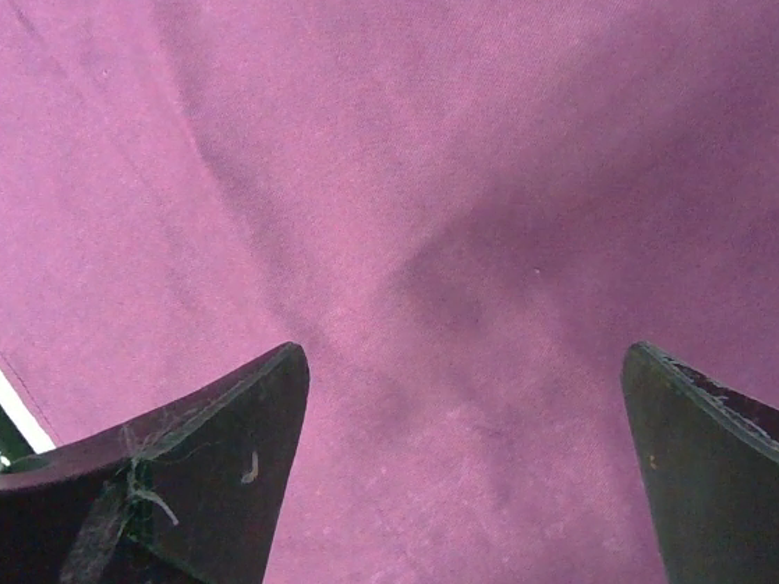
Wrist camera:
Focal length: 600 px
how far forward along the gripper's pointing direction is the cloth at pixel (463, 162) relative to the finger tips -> 63 mm
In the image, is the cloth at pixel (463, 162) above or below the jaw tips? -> Above
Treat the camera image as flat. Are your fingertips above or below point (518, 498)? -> Above
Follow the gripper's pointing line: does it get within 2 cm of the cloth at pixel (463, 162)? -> Yes
